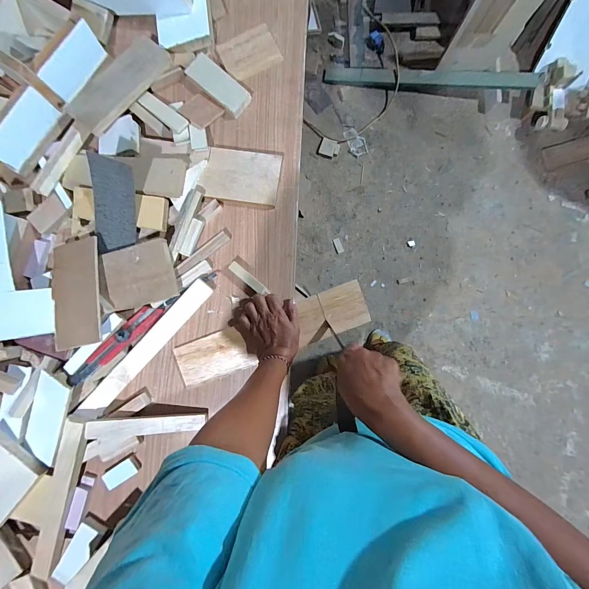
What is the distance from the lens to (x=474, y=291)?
1.237 metres

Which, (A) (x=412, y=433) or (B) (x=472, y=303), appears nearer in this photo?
(A) (x=412, y=433)

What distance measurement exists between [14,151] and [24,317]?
271 millimetres

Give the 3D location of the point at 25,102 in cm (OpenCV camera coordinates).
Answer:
(-42.3, -30.1, 46.3)

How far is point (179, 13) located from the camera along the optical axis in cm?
50.9

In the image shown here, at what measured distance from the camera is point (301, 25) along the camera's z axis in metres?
0.523

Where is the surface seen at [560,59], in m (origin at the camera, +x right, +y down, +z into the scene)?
(1.056, -0.934, 1.169)

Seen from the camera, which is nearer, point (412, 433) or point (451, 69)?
point (412, 433)

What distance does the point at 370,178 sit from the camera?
1282mm

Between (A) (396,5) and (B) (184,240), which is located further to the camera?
(A) (396,5)

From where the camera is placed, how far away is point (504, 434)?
46.49 inches

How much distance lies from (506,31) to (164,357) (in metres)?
1.567

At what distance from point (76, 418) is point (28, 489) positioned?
0.144 metres

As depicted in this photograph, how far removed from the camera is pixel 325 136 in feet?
4.218

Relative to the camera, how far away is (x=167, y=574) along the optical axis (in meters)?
0.155

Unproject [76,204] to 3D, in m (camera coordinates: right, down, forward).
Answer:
(-0.364, -0.151, 0.491)

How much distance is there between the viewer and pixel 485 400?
1191 millimetres

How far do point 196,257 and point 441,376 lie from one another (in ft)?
3.683

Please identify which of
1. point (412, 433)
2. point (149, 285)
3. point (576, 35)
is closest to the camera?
point (412, 433)

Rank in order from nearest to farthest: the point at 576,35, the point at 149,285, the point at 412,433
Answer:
the point at 412,433 → the point at 149,285 → the point at 576,35

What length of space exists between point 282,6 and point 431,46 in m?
1.119

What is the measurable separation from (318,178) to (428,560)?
1280 mm

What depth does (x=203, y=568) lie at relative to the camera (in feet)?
0.545
